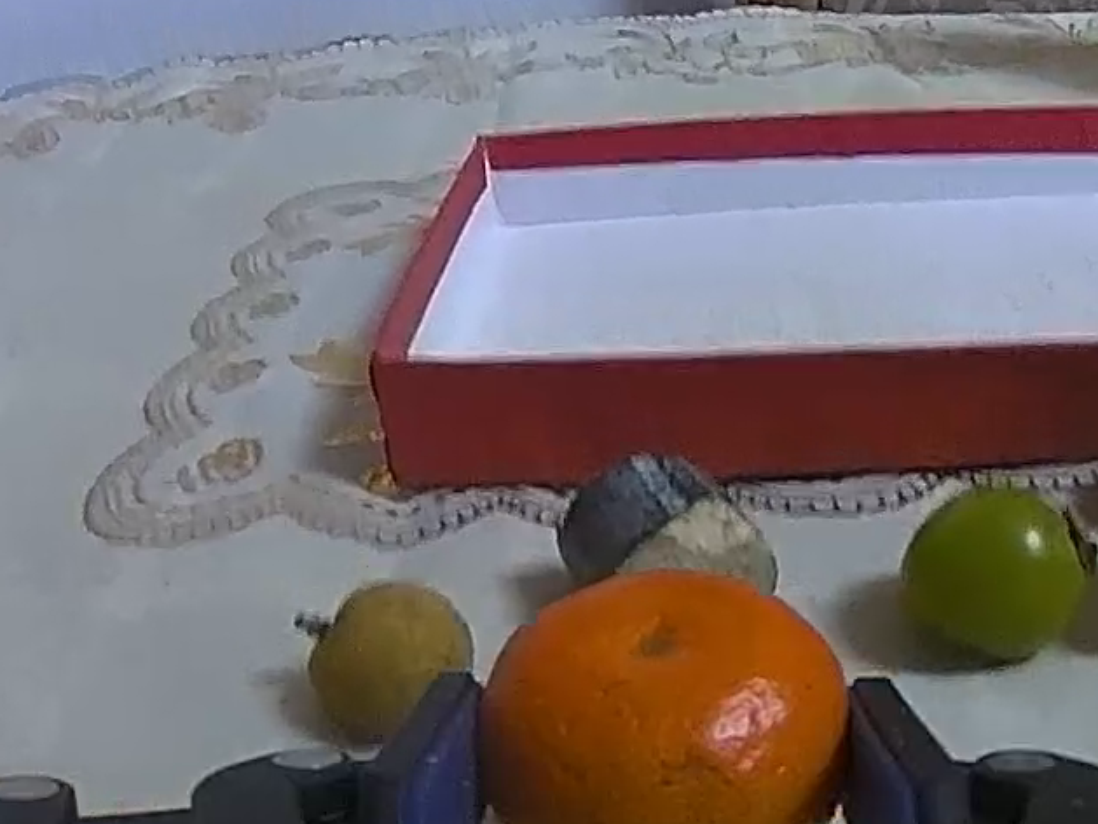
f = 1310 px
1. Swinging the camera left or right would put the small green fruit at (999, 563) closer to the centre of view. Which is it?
right
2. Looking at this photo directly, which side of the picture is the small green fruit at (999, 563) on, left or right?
right
